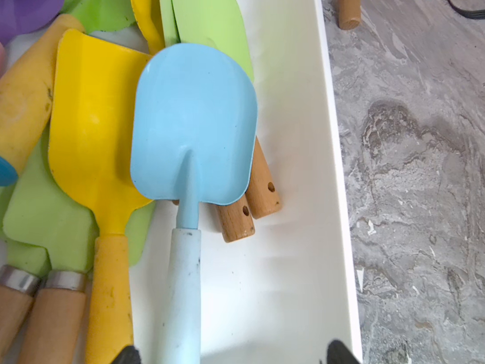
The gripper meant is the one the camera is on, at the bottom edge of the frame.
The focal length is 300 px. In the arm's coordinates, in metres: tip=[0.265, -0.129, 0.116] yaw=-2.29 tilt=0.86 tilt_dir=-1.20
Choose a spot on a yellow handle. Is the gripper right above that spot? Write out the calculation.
Yellow handle: at (110, 311)
Spot straight below the gripper: (176, 328)
Gap right in the picture ≈ -0.029 m
Gap up in the picture ≈ 0.008 m
Picture right, in the arm's axes = (cos(yaw), sin(yaw)) = (cos(-2.29), sin(-2.29)) = (-0.659, -0.752)
Picture up, in the arm's axes = (-sin(yaw), cos(yaw)) = (0.752, -0.659)
Move = gap right × picture right + gap up × picture up = -0.029 × (-0.659, -0.752) + 0.008 × (0.752, -0.659) = (0.025, 0.017) m
Goal = tip + move = (0.265, -0.129) + (0.025, 0.017) = (0.290, -0.112) m
Distance to move = √(0.025² + 0.017²) = 0.030 m
Lined up (within 0.02 m)? 0.030 ≥ 0.02, so no
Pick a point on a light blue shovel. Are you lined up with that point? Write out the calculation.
Light blue shovel: at (195, 96)
Spot straight below the gripper: (176, 328)
Gap right in the picture ≈ 0.002 m
Gap up in the picture ≈ 0.113 m
Picture right, in the arm's axes = (cos(yaw), sin(yaw)) = (cos(-2.29), sin(-2.29)) = (-0.659, -0.752)
Picture up, in the arm's axes = (-sin(yaw), cos(yaw)) = (0.752, -0.659)
Move = gap right × picture right + gap up × picture up = 0.002 × (-0.659, -0.752) + 0.113 × (0.752, -0.659) = (0.084, -0.076) m
Goal = tip + move = (0.265, -0.129) + (0.084, -0.076) = (0.349, -0.205) m
Distance to move = √(0.084² + (-0.076)²) = 0.113 m
Lined up (within 0.02 m)? 0.113 ≥ 0.02, so no
